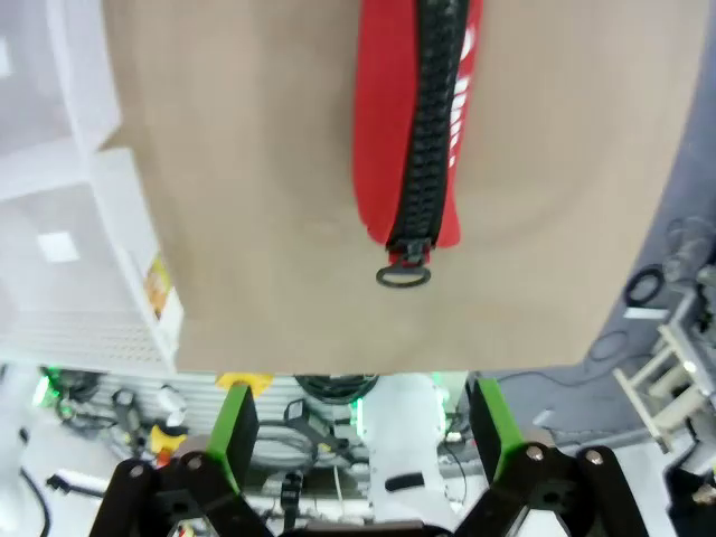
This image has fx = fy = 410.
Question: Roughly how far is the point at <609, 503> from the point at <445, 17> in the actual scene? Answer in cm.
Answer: ~18.9 cm

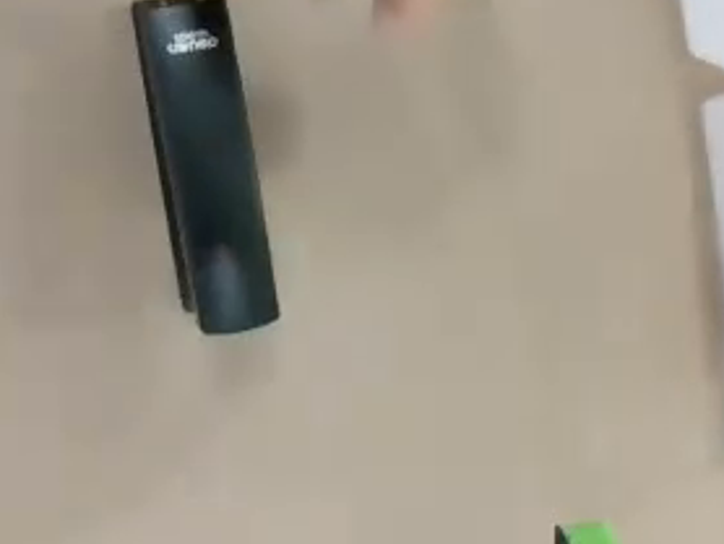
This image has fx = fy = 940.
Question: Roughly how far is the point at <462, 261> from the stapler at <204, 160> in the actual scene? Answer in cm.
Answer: ~13.3 cm

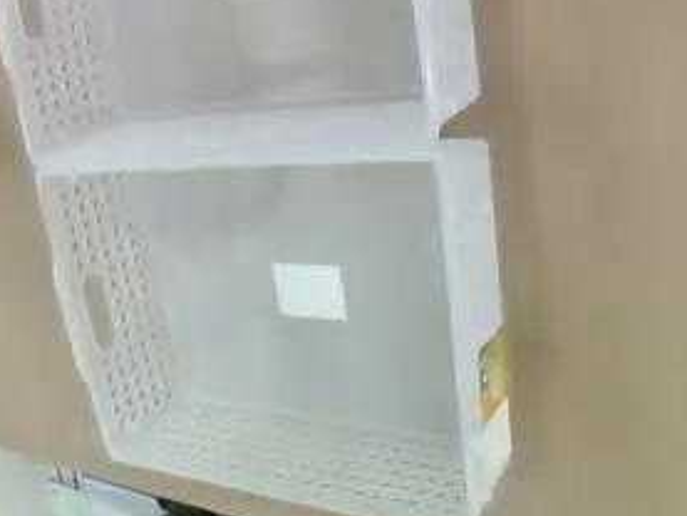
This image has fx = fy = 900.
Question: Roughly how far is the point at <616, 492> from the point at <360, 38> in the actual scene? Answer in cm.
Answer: ~29.3 cm

